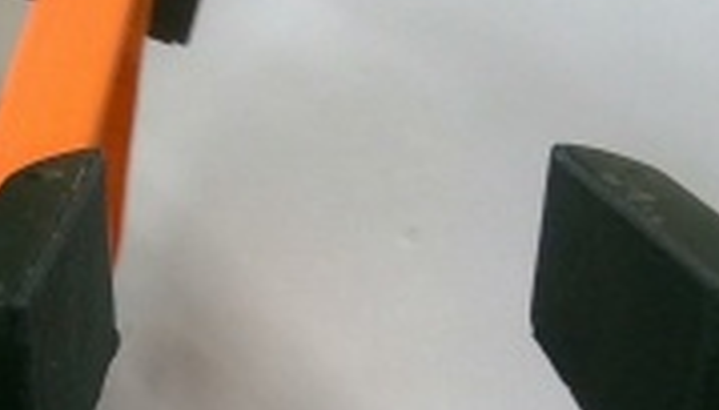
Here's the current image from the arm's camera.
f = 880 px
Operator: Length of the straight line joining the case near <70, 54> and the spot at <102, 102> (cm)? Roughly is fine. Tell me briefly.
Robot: Roughly 1 centimetre.
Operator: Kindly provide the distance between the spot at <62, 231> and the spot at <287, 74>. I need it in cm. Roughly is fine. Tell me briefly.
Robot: Straight line: 25 centimetres.
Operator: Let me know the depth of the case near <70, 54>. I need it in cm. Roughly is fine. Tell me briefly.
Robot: 12 centimetres or so.
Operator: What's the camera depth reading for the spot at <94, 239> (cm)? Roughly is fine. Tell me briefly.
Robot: Estimated at 9 centimetres.
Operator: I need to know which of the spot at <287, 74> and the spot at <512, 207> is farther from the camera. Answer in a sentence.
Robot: I think the spot at <287, 74>.
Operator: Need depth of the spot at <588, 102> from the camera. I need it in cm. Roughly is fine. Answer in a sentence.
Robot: The camera is 29 centimetres from the spot at <588, 102>.
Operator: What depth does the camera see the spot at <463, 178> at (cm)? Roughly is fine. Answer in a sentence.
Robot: It's about 29 centimetres away.
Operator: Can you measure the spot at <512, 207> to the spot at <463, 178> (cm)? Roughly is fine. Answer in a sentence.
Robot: The distance is about 2 centimetres.
